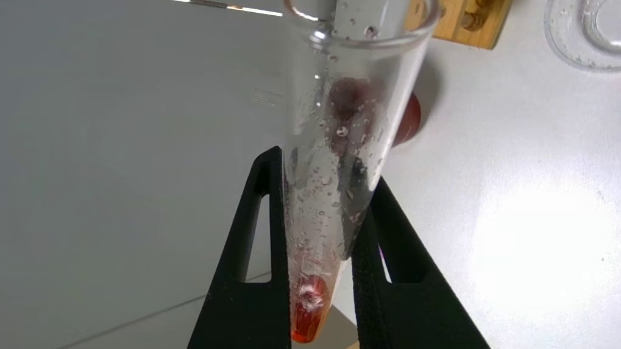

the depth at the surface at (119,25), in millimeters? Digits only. 361
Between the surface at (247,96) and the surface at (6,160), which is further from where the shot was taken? surface at (247,96)
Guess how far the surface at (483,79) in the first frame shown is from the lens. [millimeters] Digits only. 404
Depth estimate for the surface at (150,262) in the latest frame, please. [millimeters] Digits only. 500
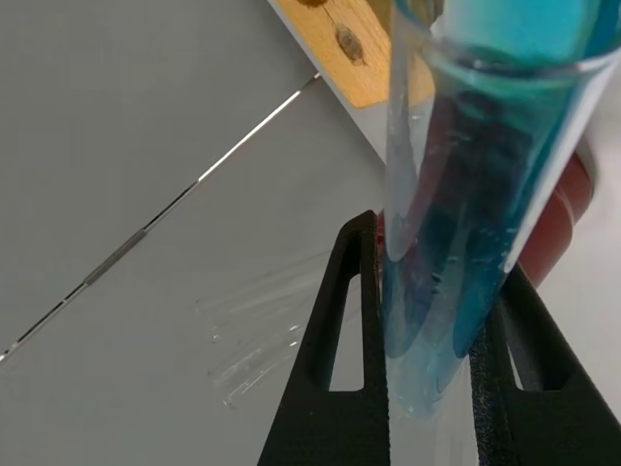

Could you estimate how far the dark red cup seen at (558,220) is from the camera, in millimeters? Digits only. 223
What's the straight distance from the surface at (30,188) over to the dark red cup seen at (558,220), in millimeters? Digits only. 277
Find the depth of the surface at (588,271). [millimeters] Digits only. 303
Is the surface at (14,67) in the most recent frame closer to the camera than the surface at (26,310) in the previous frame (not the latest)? yes
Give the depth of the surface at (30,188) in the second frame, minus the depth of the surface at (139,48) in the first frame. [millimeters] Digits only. -77
